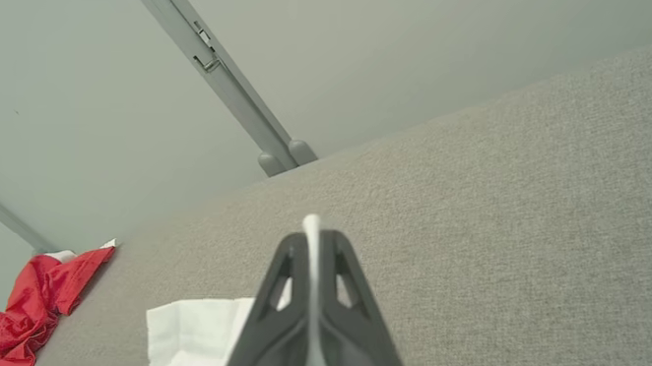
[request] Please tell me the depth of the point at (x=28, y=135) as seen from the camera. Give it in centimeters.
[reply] 102.4 cm.
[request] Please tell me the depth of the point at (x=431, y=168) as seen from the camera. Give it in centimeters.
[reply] 36.3 cm.
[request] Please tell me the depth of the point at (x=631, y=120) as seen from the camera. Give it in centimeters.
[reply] 29.3 cm.
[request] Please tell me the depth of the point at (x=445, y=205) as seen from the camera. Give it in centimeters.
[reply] 32.0 cm.
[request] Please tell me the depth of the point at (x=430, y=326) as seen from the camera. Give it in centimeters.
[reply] 25.5 cm.
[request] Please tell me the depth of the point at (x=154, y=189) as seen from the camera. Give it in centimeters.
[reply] 104.5 cm.
